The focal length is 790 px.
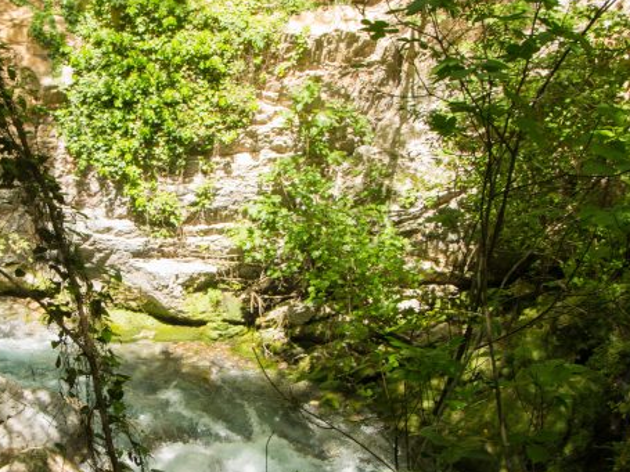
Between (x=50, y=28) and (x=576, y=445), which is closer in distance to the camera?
(x=576, y=445)

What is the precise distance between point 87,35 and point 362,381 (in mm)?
6385

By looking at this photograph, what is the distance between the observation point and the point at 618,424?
7.01 meters

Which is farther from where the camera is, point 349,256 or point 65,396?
point 349,256

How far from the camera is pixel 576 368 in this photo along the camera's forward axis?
208 cm

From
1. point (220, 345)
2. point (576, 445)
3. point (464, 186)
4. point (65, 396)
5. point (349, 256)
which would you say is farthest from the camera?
point (220, 345)

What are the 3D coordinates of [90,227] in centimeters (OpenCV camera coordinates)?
(-320, -12, 1099)

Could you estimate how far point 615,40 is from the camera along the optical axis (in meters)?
6.42

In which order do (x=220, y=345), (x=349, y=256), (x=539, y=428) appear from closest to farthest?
(x=539, y=428) < (x=349, y=256) < (x=220, y=345)

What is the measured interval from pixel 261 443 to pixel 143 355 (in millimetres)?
2317

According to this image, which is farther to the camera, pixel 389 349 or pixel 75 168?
pixel 75 168

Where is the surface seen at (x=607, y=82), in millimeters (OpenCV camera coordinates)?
(1778, -939, 5316)

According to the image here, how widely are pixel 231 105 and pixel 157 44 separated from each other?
1.37m

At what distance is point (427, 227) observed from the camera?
10433 millimetres

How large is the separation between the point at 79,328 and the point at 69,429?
165 inches

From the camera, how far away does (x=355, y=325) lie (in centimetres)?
508

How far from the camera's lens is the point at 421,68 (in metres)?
11.0

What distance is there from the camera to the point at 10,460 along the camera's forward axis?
5931mm

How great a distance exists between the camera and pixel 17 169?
11.0 feet

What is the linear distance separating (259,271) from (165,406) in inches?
114

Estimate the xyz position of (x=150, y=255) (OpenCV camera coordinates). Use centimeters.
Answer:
(-232, 27, 1087)

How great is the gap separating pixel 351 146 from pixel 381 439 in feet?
14.3

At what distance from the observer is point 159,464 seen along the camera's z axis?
725cm
